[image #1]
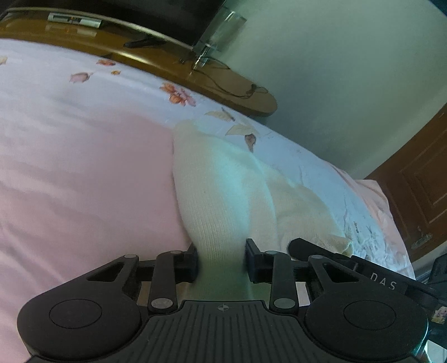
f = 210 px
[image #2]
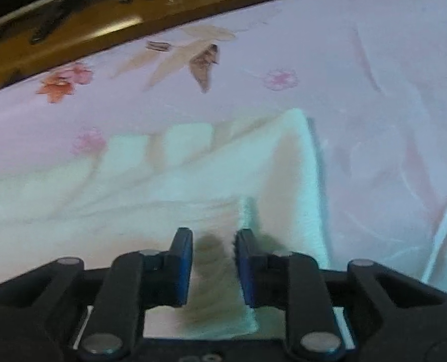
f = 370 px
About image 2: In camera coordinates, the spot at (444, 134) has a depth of 20.4 cm.
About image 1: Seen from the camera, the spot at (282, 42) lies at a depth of 81.4 cm.
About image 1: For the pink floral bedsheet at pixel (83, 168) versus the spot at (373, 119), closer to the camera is the pink floral bedsheet at pixel (83, 168).
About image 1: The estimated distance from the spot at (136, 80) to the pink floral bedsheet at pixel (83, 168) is 20.0 cm.
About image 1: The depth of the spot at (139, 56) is 51.8 cm.
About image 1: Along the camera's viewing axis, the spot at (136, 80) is 28.2 cm out.
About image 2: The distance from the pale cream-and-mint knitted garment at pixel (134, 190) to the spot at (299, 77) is 14.7 cm.
